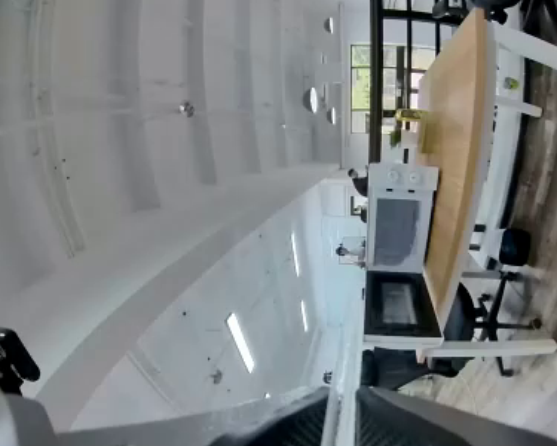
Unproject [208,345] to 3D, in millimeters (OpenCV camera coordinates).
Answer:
(-1192, 1846, 3262)

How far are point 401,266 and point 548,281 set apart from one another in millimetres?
900

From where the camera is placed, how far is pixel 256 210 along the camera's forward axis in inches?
101.20

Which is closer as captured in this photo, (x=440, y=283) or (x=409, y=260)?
(x=440, y=283)

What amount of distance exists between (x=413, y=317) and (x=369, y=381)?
1.19 metres

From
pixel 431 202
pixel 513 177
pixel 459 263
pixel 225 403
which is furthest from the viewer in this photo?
pixel 225 403

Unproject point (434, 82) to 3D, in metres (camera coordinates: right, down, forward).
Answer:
(0.574, -0.615, 0.730)

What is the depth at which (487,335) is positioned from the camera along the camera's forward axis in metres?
0.88

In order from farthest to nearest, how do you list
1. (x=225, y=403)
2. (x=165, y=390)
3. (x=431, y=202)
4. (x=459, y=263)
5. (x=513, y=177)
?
1. (x=225, y=403)
2. (x=165, y=390)
3. (x=513, y=177)
4. (x=431, y=202)
5. (x=459, y=263)

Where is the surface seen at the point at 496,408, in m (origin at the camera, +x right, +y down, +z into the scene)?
(1.426, 1.221, 0.693)

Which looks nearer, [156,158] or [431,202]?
[431,202]

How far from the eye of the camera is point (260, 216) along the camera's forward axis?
259.8 centimetres

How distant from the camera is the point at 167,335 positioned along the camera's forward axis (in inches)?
106.63

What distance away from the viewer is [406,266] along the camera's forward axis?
80.5cm

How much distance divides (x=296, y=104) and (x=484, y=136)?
4.90 metres

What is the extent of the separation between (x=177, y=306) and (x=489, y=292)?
3590mm

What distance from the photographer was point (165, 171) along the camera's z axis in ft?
9.09

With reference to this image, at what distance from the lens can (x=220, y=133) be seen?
134.66 inches

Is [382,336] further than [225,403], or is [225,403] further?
[225,403]

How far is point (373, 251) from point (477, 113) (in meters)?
0.61

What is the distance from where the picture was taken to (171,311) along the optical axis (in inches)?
113.71

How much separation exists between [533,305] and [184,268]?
2.22m

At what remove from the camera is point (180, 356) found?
278.4 cm
